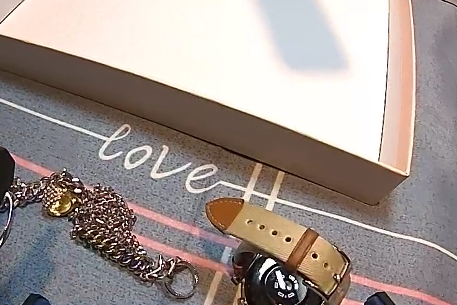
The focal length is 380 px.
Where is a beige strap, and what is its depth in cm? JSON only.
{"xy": [279, 236], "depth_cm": 13.7}
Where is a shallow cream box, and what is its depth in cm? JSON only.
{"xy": [258, 35], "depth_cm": 25.2}
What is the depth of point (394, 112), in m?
0.216
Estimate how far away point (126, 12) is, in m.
0.251
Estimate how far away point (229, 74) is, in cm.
23.2
